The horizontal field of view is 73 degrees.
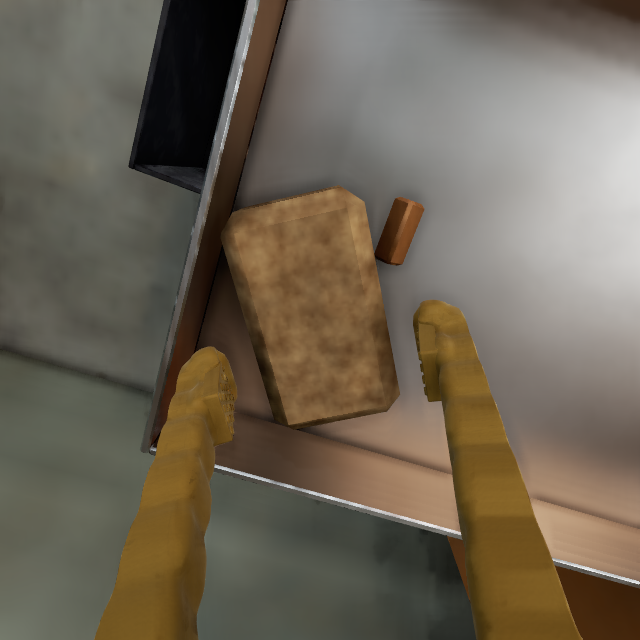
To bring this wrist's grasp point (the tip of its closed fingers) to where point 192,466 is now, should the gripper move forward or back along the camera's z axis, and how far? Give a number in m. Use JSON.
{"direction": "back", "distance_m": 0.067}

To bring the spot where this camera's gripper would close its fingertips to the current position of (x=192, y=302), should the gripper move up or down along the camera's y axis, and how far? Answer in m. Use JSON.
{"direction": "up", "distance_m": 0.021}

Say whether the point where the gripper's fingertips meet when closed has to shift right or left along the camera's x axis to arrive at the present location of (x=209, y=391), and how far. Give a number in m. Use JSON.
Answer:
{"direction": "left", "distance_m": 0.037}

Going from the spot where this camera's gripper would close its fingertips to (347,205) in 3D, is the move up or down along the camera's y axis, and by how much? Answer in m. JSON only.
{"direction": "up", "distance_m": 0.055}

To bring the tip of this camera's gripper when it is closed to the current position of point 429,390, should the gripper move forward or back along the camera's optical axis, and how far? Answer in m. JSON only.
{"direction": "back", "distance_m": 0.036}

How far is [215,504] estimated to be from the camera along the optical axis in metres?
0.803

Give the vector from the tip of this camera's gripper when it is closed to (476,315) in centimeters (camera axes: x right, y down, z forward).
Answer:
(7.7, -1.6, 4.2)

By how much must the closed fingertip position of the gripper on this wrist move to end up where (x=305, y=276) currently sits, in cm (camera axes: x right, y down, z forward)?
(-0.7, -3.0, -1.1)

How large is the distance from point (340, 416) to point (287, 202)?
0.296 feet

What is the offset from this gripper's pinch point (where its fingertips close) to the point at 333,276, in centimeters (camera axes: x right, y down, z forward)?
(0.4, -3.0, -1.1)

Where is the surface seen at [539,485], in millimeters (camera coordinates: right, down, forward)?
(125, 94, 247)

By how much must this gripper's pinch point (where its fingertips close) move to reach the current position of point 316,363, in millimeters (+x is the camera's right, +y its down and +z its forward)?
(-2, 4, 1)

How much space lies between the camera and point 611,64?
0.179 metres

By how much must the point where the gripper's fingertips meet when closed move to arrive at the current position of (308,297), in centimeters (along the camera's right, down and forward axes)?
(-0.5, -2.2, -0.8)

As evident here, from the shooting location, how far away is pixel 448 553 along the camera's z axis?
2.898 ft

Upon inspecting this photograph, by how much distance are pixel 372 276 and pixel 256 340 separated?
0.053 m

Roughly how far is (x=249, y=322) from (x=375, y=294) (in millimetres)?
51

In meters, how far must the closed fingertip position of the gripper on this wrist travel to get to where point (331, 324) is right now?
0.013

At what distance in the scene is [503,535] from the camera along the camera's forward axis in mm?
67

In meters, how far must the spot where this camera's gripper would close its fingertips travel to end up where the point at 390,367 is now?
0.030
